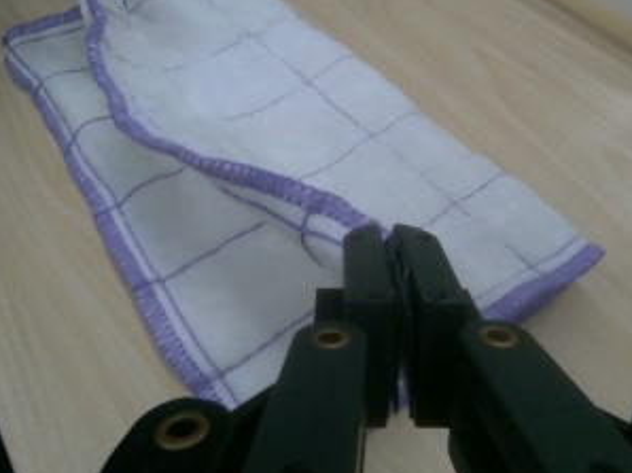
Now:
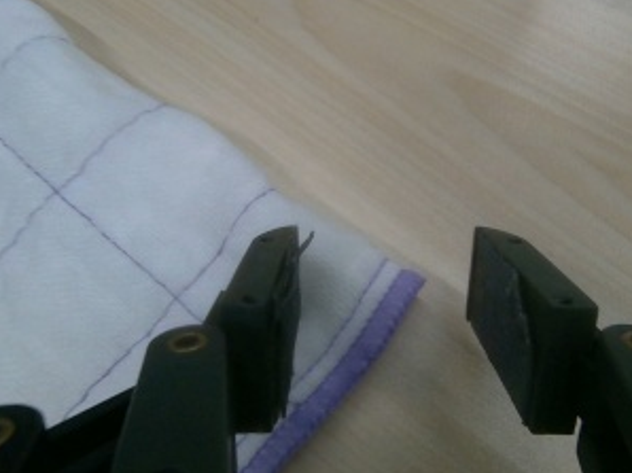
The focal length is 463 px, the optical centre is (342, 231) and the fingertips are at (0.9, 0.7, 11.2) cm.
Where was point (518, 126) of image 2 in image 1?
out of view
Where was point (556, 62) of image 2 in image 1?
out of view
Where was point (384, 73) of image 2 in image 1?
[557, 139]
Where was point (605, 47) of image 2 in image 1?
out of view
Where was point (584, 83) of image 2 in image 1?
out of view
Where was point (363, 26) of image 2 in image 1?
[544, 105]
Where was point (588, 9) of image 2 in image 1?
out of view
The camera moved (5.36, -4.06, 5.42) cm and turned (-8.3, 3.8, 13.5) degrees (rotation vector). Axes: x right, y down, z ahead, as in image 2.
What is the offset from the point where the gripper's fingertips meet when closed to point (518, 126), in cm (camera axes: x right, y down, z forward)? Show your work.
Match in image 1: out of view, so can't triangulate
Depth ~ 14.1 cm
Right of the camera = (x - centre x) * depth / focal length = (518 - 342) * 14.1 / 463 = 5.4 cm
Down from the camera = (y - centre y) * depth / focal length = (126 - 231) * 14.1 / 463 = -3.2 cm
Offset = (right, down, depth) - fingertips = (5.4, -3.2, 14.1) - (0.9, 0.7, 11.2) = (4.5, -3.9, 2.9) cm
Would closing now pinch that exact spot? no
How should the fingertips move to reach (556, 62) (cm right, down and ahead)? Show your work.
Match in image 1: out of view, so can't triangulate
Depth ~ 14.9 cm
Right of the camera = (x - centre x) * depth / focal length = (556 - 342) * 14.9 / 463 = 6.9 cm
Down from the camera = (y - centre y) * depth / focal length = (62 - 231) * 14.9 / 463 = -5.4 cm
Offset = (right, down, depth) - fingertips = (6.9, -5.4, 14.9) - (0.9, 0.7, 11.2) = (6.0, -6.1, 3.7) cm
Would closing now pinch that exact spot? no
